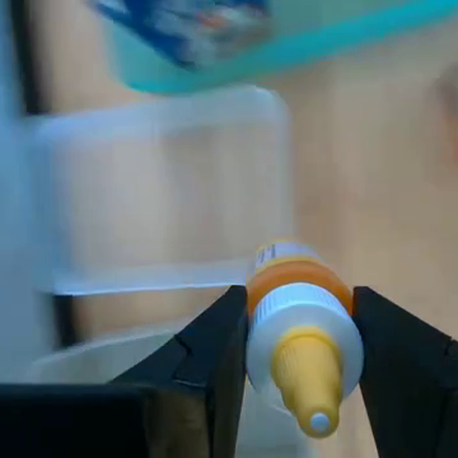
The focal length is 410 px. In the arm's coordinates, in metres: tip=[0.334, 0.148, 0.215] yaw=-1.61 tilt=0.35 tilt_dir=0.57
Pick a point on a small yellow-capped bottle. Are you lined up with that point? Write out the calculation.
Small yellow-capped bottle: pixel (297, 332)
Spot straight below the gripper: (297, 304)
Offset right in the image ≈ 0.002 m
Offset up in the image ≈ -0.002 m
Image right, in the arm's axes = (cos(yaw), sin(yaw)) = (cos(-1.61), sin(-1.61)) = (-0.039, -0.999)
Image up, in the arm's axes = (-sin(yaw), cos(yaw)) = (0.999, -0.039)
Move = offset right · image right + offset up · image up = 0.002 · (-0.039, -0.999) + (-0.002) · (0.999, -0.039) = (-0.002, -0.002) m
Goal = tip + move = (0.334, 0.148) + (-0.002, -0.002) = (0.332, 0.146) m
Length of the move = √((-0.002)² + (-0.002)²) = 0.003 m
Lined up (within 0.02 m)? 0.003 < 0.02, so yes
